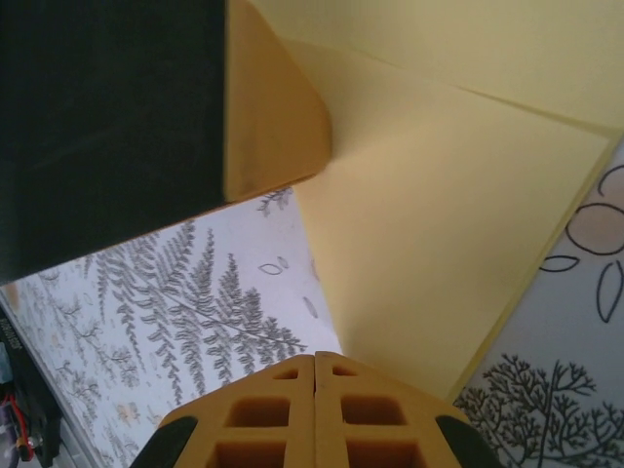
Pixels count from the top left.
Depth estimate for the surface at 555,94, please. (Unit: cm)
6.8 centimeters
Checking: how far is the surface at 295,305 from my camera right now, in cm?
11.6 centimeters
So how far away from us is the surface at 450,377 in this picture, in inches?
3.5 inches
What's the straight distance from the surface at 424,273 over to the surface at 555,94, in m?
0.043 meters
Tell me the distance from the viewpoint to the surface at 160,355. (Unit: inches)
6.9 inches
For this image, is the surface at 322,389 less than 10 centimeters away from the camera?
yes
